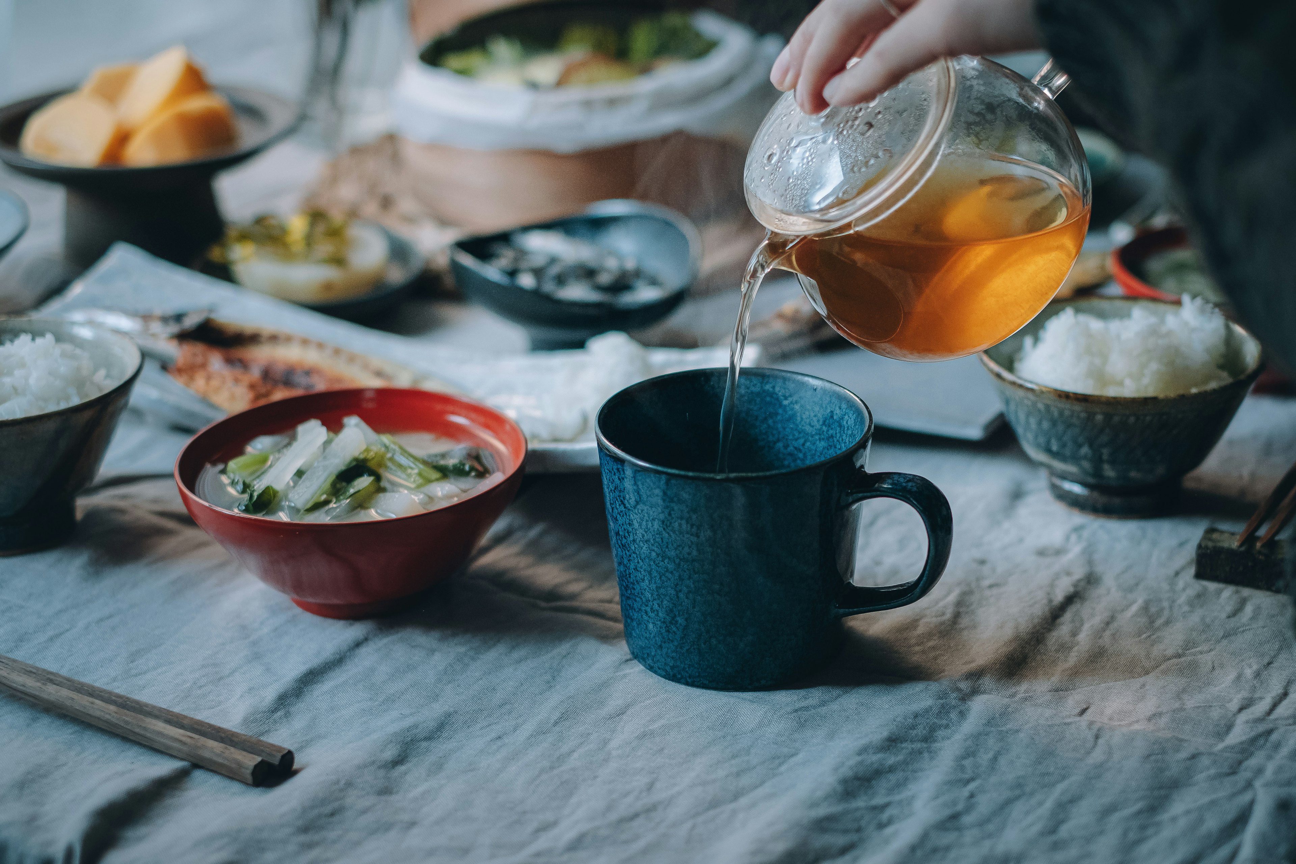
Q1. Work out how far the red rimmed bowl seen at (356, 547) is from the camera's viewpoint. I need it in millimeters.
A1. It's about 512 mm away.

Q2. How far is the blue ceramic mug seen at (747, 525) from me, looking through this camera, in millimeters?
A2. Approximately 470 mm.

Q3. What distance is the bowl of white rice seen at (1124, 397) from the camera at, in millimeters?
A3. I'd say 560 mm.

Q4. Judging from the image, how far is pixel (1034, 684) from the glass teapot seen at (925, 208), in millimeters?
A4. My estimate is 164 mm.

